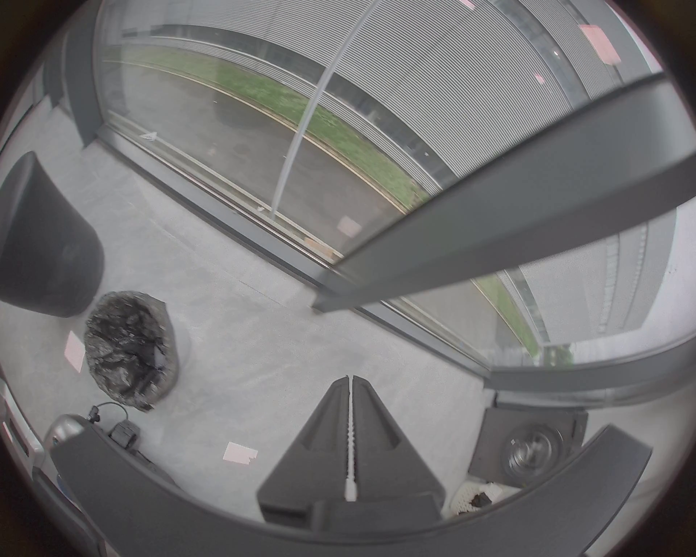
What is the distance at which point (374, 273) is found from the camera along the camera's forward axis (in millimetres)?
375

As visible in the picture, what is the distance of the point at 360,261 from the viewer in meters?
0.467

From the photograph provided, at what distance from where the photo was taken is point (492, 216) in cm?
18.9

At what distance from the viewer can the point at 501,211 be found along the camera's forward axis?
0.178m

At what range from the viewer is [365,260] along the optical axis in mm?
444

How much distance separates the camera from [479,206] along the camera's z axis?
212mm

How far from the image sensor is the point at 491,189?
8.00 inches

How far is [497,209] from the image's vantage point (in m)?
0.185

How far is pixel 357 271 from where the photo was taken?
452 mm
